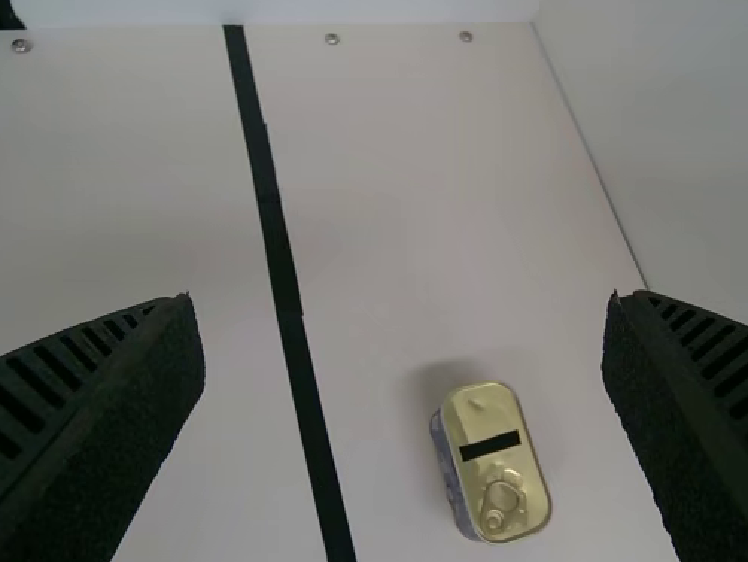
Prompt: Give your best guess for how wide the gold-lidded tin at (x=493, y=465) is.
Response: About 64 mm

Prompt: Guess the length of the gold-lidded tin at (x=493, y=465).
Response: About 100 mm

Prompt: What's the distance to the gold-lidded tin at (x=493, y=465) from the camera position?
Response: About 383 mm

